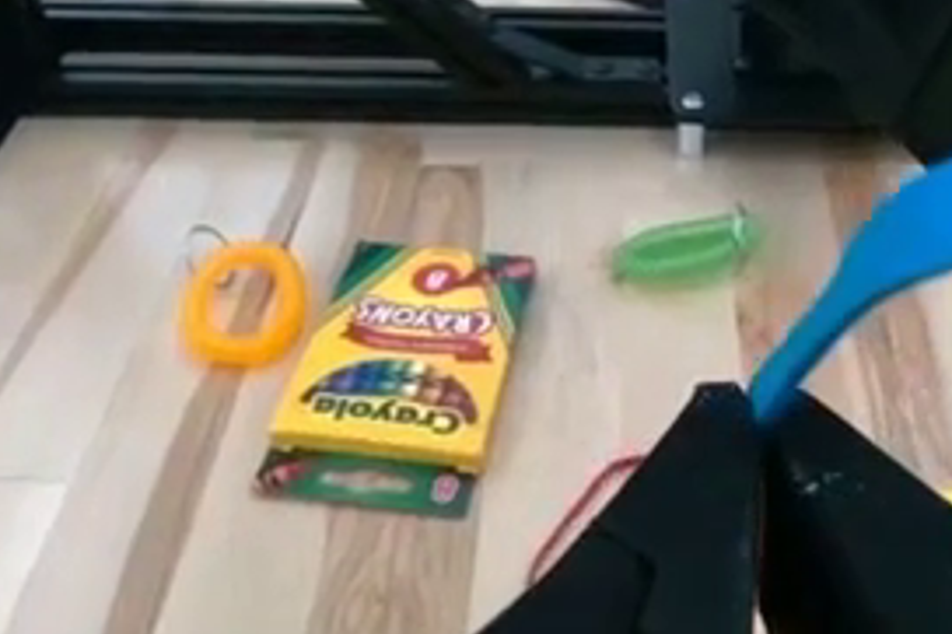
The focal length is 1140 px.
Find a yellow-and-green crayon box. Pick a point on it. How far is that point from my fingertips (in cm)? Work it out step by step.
Where the fingertips would meet: at (758, 432), depth: about 10.9 cm
Yellow-and-green crayon box: at (411, 345), depth: about 40.0 cm
Forward = object depth - fingertip depth = 40.0 - 10.9 = 29.1 cm
Right of the fingertips: about -9.4 cm
Down from the fingertips: about 1.9 cm
Total distance = sqrt(forward^2 + right^2 + down^2) = sqrt(29.1^2 + (-9.4)^2 + 1.9^2) = 30.6 cm
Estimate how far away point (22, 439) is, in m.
0.377
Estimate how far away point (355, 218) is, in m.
0.469
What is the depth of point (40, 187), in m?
0.476
